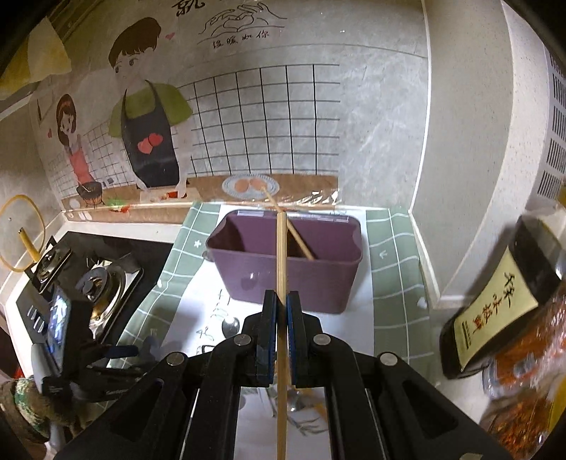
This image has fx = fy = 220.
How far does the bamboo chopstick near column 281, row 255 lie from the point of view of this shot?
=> 0.131 m
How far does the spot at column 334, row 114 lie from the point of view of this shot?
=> 0.285 m
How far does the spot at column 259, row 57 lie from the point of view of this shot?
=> 0.241 m
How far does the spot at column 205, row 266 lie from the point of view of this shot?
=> 0.372 m
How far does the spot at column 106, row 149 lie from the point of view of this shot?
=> 0.394 m
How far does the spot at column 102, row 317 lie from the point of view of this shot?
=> 0.280 m
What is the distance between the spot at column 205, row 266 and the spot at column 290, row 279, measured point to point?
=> 0.188 m
